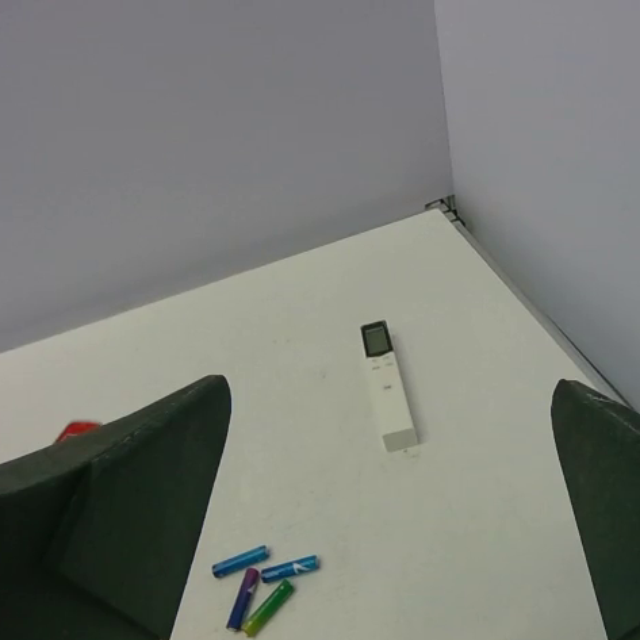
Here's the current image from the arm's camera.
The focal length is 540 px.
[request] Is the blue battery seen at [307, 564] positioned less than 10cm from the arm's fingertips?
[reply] no
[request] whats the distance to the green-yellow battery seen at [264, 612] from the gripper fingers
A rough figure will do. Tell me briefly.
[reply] 31cm in a straight line.
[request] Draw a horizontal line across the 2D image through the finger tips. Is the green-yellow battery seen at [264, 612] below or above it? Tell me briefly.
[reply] In the 2D image, the green-yellow battery seen at [264, 612] is below the finger tips.
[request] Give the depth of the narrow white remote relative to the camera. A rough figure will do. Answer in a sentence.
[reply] The depth is 49cm.
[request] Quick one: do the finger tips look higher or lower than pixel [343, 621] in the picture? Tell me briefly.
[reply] In the picture, the finger tips appear higher than pixel [343, 621].
